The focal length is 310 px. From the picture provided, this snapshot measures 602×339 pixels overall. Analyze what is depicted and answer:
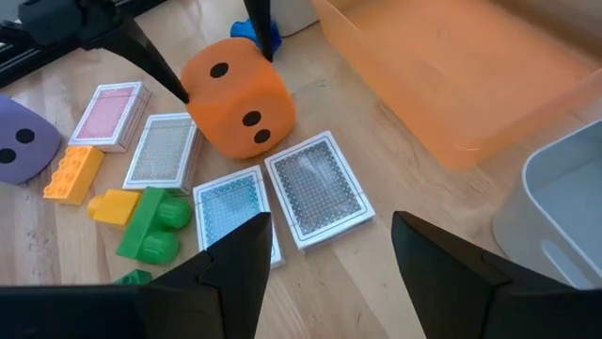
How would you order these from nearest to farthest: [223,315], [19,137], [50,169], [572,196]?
[223,315] < [572,196] < [19,137] < [50,169]

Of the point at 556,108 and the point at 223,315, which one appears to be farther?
the point at 556,108

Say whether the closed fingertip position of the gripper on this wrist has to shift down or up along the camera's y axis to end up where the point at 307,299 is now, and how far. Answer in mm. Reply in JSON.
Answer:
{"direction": "down", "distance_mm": 80}

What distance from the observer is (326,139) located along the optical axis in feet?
0.91

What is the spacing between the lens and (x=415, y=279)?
89 millimetres

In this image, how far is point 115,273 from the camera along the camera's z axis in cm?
27.7

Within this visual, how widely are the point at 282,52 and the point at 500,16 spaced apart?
9.59 inches

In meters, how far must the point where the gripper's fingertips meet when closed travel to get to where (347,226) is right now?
0.13

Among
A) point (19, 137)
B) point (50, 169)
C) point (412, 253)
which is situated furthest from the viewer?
point (50, 169)

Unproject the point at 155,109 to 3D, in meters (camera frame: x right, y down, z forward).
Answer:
(-0.178, -0.075, 0.370)

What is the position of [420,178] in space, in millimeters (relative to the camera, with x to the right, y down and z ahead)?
(102, 6, 260)

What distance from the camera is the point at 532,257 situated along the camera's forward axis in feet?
0.60

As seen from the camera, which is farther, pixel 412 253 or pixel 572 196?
pixel 572 196

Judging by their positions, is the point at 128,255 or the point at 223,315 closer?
the point at 223,315

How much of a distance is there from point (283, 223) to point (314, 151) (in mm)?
69

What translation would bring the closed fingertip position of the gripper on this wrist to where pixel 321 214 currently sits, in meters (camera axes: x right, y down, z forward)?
(0.005, 0.015, 0.135)

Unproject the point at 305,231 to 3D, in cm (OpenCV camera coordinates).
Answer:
(0.3, 4.7, 24.0)

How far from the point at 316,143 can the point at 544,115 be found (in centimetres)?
17.6

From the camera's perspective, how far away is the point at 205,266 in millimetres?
66

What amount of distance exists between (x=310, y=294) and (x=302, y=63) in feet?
0.82

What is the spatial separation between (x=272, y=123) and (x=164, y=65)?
0.317ft

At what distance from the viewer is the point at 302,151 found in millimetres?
276

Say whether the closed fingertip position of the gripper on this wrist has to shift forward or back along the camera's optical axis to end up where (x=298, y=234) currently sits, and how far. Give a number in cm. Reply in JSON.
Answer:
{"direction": "forward", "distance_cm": 13.0}

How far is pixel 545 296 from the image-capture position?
4.7 centimetres

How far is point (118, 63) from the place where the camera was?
43.2 centimetres

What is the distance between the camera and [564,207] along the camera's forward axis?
0.22 metres

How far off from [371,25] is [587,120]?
9.07 inches
